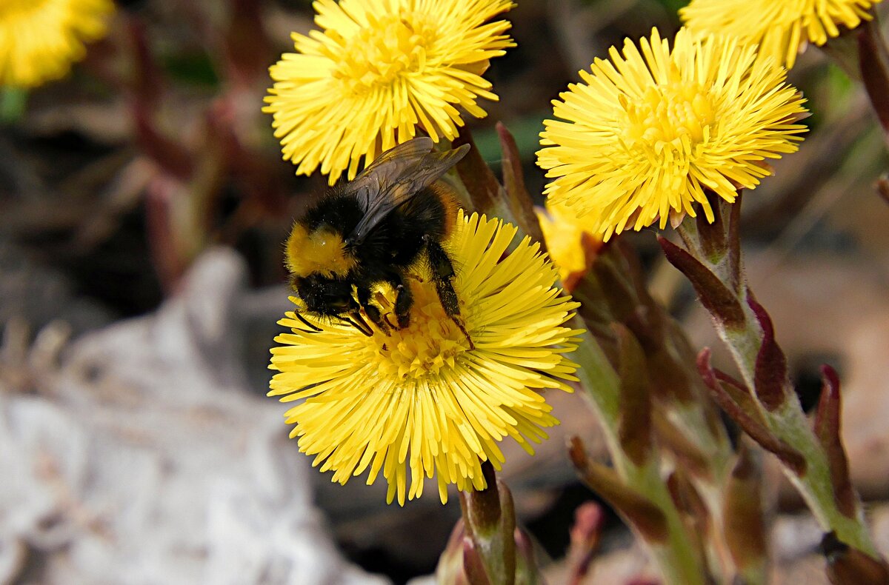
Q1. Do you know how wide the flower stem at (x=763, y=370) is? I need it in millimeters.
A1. 3 millimeters

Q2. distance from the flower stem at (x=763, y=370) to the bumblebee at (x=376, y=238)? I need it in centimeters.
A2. 3.1 centimeters

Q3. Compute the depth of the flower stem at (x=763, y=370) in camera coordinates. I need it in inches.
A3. 4.1 inches

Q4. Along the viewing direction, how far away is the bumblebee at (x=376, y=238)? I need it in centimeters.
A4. 10.6 centimeters

